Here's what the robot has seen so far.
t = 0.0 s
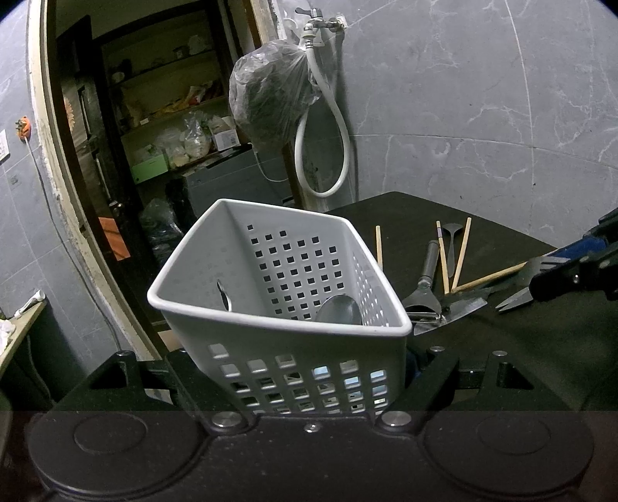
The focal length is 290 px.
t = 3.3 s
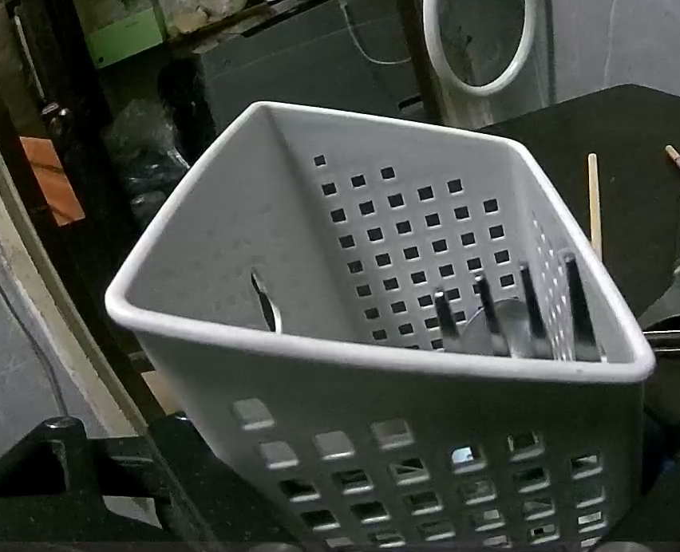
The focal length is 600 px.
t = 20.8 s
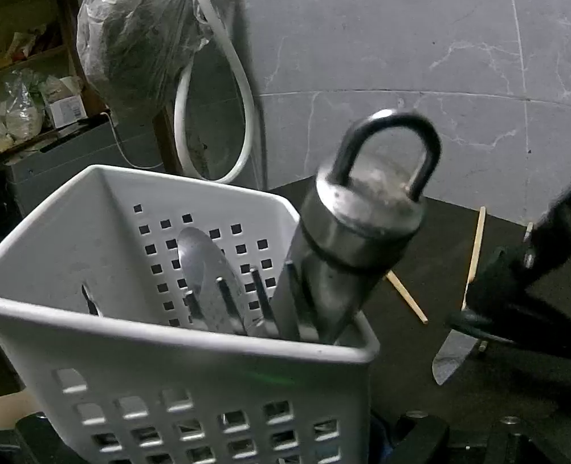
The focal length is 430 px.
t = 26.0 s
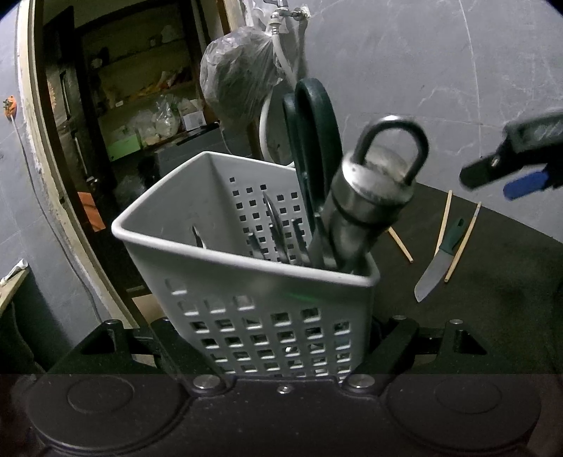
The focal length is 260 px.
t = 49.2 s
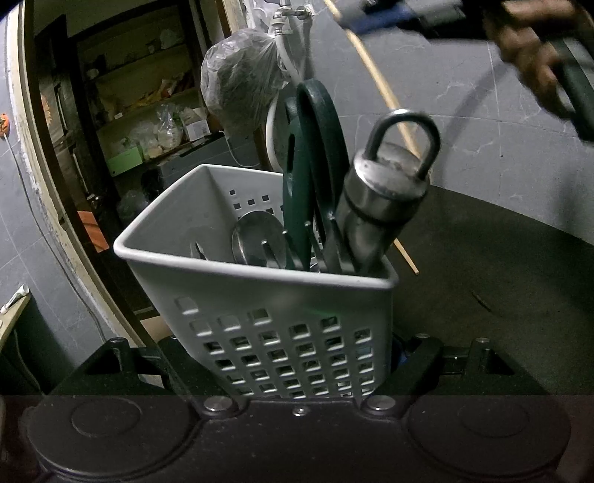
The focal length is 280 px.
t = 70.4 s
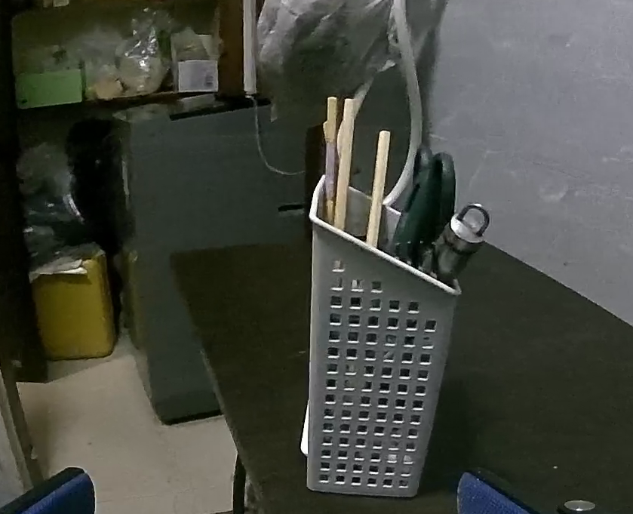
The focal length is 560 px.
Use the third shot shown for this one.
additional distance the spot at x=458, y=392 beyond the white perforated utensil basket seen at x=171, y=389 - 0.156 m
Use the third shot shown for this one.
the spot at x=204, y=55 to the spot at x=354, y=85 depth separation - 0.146 m
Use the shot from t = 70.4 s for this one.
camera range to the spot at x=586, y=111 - 0.639 m
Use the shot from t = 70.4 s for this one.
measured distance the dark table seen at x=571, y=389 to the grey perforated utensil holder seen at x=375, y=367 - 0.259 m
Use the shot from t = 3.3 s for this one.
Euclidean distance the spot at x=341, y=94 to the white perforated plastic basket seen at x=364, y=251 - 1.067 m
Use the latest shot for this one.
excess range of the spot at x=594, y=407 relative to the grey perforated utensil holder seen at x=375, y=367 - 0.134 m
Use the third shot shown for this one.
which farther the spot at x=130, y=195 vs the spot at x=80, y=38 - The spot at x=80, y=38
